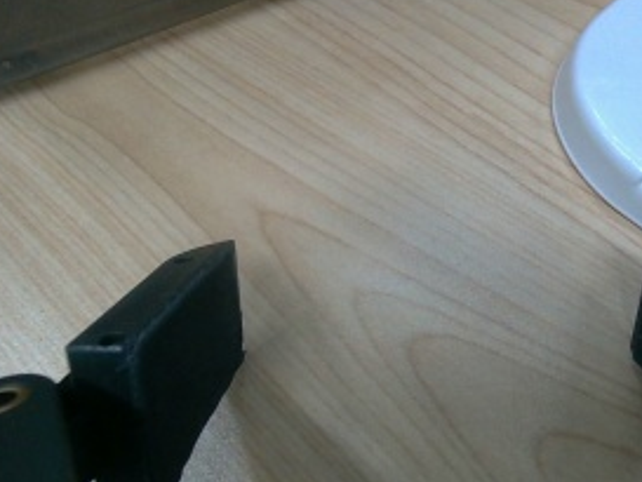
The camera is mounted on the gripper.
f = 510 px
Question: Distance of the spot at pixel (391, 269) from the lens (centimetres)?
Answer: 11.0 centimetres

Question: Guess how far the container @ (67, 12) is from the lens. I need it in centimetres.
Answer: 14.3 centimetres

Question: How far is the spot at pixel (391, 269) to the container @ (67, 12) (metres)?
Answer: 0.109 metres

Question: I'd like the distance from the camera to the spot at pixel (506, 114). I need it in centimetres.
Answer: 12.6 centimetres

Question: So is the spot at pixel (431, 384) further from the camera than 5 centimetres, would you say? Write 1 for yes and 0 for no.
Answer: 1

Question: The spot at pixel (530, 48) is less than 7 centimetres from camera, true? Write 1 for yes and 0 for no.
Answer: 0

